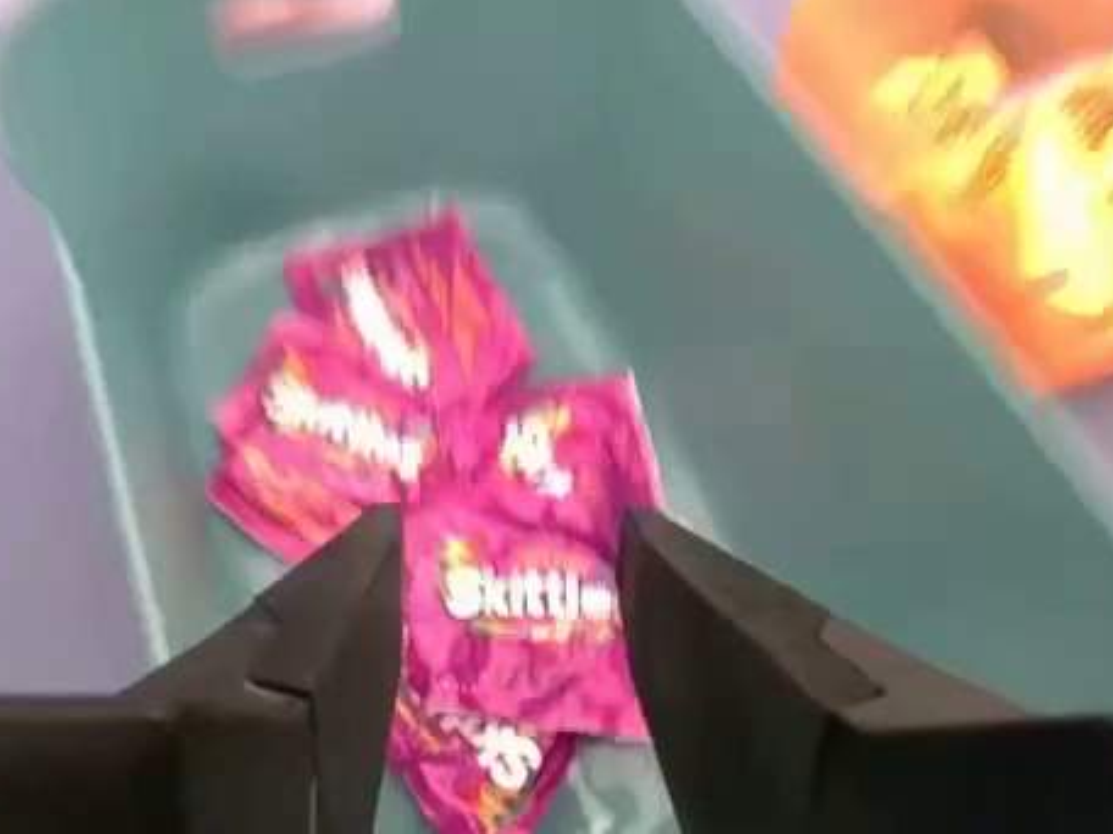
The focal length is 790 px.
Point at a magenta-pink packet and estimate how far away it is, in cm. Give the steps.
Pixel: (403, 293)
Endpoints: (349, 350), (486, 270)
Apparent size = √((486 − 349)² + (350 − 270)²) = 159 px
Real size ≈ 6.1 cm
Depth = focal length × real size ÷ apparent size = 790 × 6.1 ÷ 159 = 30.3 cm
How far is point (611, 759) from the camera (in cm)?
22.6
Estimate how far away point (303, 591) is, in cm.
7.6
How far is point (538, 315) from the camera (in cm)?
29.6
